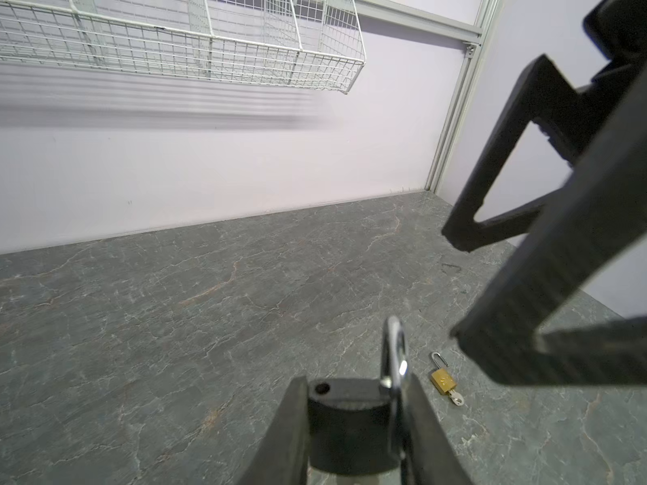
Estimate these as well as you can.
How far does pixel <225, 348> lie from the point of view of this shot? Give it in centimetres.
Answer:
Its depth is about 36.1 centimetres.
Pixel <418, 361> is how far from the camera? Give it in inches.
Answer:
14.3 inches.
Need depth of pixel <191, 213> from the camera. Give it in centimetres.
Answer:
It's 58.3 centimetres away.
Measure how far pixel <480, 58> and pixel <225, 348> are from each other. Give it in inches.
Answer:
approx 33.1 inches
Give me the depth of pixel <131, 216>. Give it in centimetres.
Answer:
I'd say 54.2 centimetres.
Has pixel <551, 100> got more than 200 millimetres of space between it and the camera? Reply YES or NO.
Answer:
NO.
